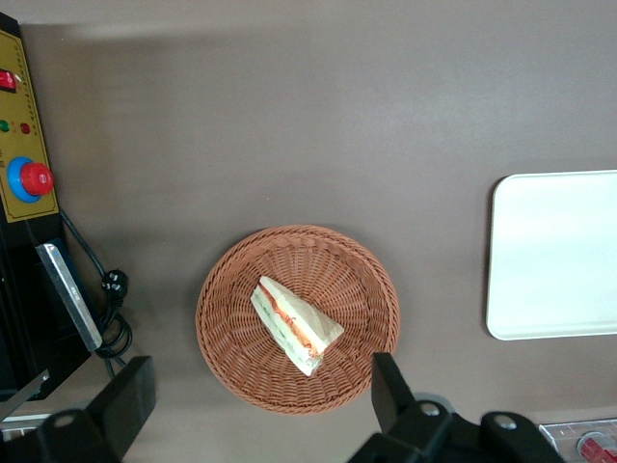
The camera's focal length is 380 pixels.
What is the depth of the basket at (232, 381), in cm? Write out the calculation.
Physical size: about 28.7 cm
Edges: (241, 397), (352, 239)
Apparent size = sqrt((352 - 241)^2 + (397 - 239)^2) = 193 px
Depth = focal length * physical size / apparent size = 380 * 28.7 / 193 = 56.5 cm
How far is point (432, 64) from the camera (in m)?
0.520
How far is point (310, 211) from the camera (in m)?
0.557
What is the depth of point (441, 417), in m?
0.102
